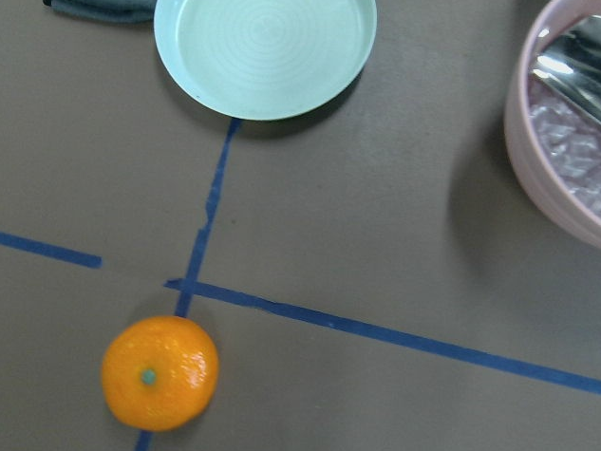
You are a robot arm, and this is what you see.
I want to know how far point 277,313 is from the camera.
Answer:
about 33.5 centimetres
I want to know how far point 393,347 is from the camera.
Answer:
about 32.8 centimetres
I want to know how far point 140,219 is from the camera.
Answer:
about 35.2 centimetres
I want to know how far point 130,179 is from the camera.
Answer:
about 35.9 centimetres
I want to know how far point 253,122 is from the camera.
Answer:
about 36.8 centimetres
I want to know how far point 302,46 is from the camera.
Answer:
about 37.8 centimetres
